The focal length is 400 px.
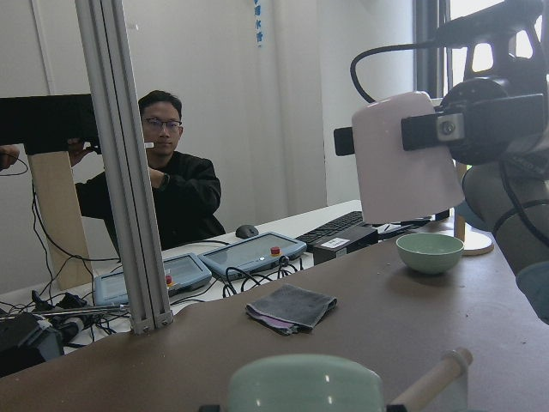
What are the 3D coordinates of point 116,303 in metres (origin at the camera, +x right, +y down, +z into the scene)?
(-0.392, 0.235, 0.986)

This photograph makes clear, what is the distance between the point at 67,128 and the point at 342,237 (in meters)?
0.850

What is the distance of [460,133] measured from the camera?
0.817 ft

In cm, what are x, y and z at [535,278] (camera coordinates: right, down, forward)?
(20.9, 5.6, 31.9)

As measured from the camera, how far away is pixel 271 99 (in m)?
2.747

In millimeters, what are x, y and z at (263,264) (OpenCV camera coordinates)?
(-32, 163, 1152)

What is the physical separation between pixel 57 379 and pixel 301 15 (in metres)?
2.374

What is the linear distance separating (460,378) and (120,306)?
83.7 centimetres

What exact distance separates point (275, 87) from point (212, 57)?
0.492 metres

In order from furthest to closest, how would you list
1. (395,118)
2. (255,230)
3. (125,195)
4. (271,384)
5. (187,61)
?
(187,61), (255,230), (125,195), (395,118), (271,384)

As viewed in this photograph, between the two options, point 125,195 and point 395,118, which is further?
point 125,195

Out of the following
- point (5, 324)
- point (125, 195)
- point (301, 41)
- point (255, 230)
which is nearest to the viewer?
point (125, 195)

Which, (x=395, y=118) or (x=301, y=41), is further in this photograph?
(x=301, y=41)

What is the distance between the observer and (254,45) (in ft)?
8.913

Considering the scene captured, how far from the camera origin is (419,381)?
264 mm

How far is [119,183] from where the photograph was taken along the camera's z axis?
624 mm

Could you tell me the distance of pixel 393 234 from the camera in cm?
128.3

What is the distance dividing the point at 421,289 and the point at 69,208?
96.5cm

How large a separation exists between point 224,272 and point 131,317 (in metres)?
0.457

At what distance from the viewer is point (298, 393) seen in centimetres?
12.7

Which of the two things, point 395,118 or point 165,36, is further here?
point 165,36

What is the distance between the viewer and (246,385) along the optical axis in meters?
0.134

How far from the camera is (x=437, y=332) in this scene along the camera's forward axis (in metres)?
0.614
